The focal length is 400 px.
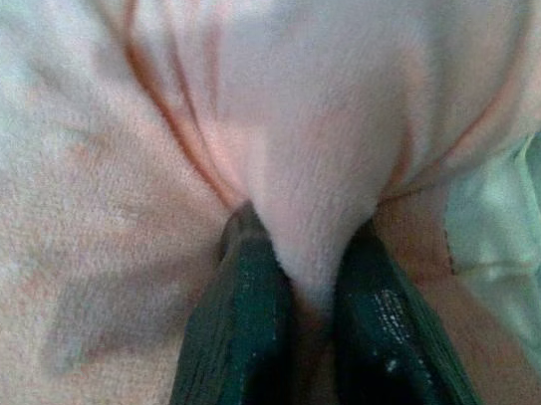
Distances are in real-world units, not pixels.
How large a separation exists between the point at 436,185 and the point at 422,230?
0.039 ft

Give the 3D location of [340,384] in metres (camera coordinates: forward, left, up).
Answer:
(0.069, -0.012, -0.031)

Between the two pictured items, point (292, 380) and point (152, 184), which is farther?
point (152, 184)

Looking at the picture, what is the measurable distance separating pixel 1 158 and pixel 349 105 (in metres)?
0.072

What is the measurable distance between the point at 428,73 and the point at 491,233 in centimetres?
5.5

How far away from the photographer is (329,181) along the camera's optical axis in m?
0.065

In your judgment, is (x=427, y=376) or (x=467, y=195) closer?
(x=427, y=376)

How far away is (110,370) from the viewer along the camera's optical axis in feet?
0.244

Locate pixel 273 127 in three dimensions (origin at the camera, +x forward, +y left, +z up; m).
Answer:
(0.074, -0.001, 0.014)

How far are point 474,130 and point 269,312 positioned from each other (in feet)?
0.206

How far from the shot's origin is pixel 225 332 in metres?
0.060

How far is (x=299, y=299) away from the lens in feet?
0.223

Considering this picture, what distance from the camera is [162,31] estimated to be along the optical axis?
9.5cm

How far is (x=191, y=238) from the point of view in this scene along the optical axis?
0.089m

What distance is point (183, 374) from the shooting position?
0.202 feet

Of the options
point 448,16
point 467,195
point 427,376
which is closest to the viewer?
point 427,376

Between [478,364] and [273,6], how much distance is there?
84mm

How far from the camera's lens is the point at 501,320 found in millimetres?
95

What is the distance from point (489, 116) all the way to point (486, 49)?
0.59 inches

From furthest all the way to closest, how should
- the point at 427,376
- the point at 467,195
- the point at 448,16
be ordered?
1. the point at 467,195
2. the point at 448,16
3. the point at 427,376

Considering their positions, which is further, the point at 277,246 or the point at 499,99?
the point at 499,99

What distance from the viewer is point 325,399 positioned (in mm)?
71

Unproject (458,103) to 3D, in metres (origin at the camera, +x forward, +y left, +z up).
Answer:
(0.082, -0.038, 0.020)
